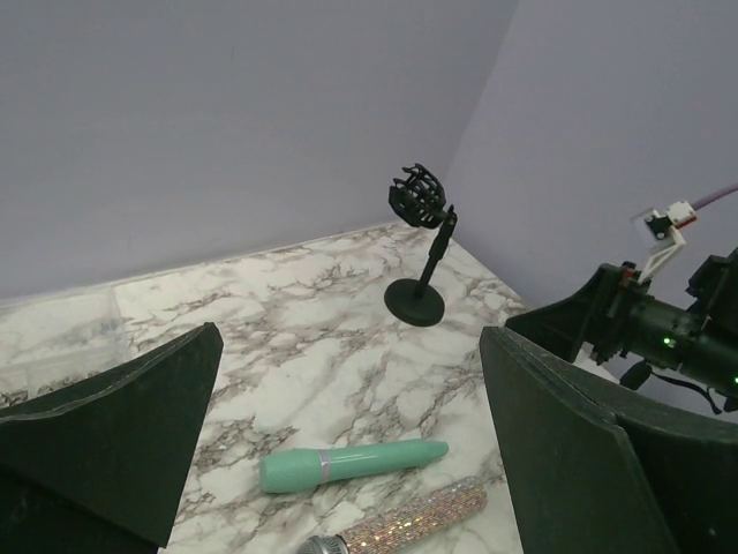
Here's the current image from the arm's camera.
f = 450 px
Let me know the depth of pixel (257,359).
Its depth is about 622 millimeters.
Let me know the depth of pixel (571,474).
Its depth is about 85 millimeters.
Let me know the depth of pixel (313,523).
Its depth is about 480 millimeters.
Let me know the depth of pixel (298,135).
Its depth is about 702 millimeters.
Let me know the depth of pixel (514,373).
Its depth is about 116 millimeters.
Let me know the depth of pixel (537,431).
Its depth is about 101 millimeters.
